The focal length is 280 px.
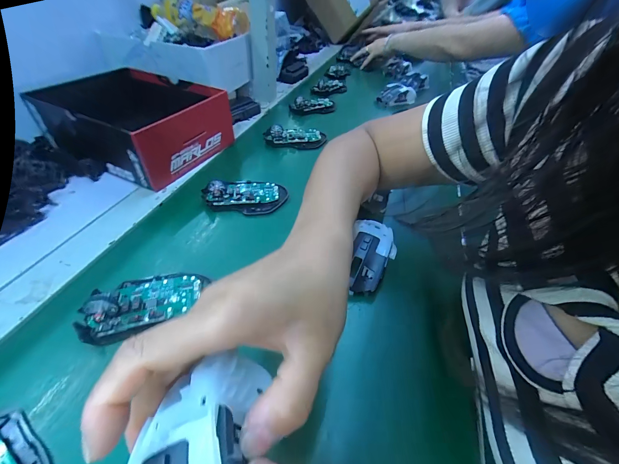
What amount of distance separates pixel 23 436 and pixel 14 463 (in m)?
0.021

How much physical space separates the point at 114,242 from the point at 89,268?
38 mm

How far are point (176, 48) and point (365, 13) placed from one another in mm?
688

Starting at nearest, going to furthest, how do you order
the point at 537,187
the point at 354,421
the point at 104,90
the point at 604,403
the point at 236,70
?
the point at 604,403 < the point at 537,187 < the point at 354,421 < the point at 104,90 < the point at 236,70

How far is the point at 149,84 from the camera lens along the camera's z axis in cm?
51.4

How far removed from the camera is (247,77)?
2.017 ft

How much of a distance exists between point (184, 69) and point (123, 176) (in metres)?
0.254

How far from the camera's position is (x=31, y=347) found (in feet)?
0.842

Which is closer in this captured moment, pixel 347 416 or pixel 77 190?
pixel 347 416

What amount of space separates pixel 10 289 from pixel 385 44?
0.914 metres

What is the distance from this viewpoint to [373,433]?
0.273m

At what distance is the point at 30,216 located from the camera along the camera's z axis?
34.9cm

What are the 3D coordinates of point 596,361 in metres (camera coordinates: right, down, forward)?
(0.144, 0.065, 0.141)

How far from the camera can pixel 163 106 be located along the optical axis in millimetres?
519

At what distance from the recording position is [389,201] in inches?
15.37

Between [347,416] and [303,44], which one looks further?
[303,44]

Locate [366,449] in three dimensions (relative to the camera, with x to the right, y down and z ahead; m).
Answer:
(0.054, 0.204, 0.264)

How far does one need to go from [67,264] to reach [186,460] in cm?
30.2

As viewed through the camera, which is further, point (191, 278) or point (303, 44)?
point (303, 44)

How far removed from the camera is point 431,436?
266 millimetres

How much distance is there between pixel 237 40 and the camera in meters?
0.548

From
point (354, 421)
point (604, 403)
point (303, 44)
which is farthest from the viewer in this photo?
point (303, 44)

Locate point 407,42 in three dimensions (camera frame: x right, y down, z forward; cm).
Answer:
(28.6, -55.1, 82.0)
